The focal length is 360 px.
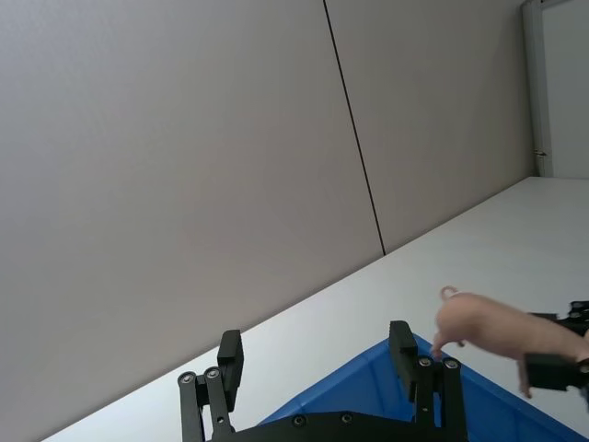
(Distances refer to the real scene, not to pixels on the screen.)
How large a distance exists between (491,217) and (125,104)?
632 millimetres

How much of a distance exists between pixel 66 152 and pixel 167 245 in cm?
16.1

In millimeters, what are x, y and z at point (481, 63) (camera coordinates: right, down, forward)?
(352, -287, 681)

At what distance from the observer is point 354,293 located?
1.839ft

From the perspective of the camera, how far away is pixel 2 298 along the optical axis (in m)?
0.401

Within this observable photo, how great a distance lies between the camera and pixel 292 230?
0.563 m

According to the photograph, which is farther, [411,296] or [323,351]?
[411,296]

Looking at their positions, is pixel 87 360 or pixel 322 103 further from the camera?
pixel 322 103

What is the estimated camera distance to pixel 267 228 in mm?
545

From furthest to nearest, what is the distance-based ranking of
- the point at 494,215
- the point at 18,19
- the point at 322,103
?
the point at 494,215, the point at 322,103, the point at 18,19

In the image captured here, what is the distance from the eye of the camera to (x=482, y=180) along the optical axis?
739mm

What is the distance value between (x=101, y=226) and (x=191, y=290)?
14.6 cm

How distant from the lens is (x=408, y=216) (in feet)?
2.184

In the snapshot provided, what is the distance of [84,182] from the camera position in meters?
0.430

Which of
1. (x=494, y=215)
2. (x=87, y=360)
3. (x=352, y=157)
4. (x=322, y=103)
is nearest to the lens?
(x=87, y=360)

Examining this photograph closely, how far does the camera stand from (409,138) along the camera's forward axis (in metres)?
0.639

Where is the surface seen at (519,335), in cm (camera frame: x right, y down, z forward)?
(12.5, 6.7, 20.1)

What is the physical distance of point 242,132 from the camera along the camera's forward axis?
0.507 m

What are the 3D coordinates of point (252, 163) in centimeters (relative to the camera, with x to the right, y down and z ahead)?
(-6.2, -7.5, 52.0)

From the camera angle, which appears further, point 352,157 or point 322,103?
point 352,157

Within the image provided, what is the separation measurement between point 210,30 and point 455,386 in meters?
0.484

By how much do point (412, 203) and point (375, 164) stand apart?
0.380 feet
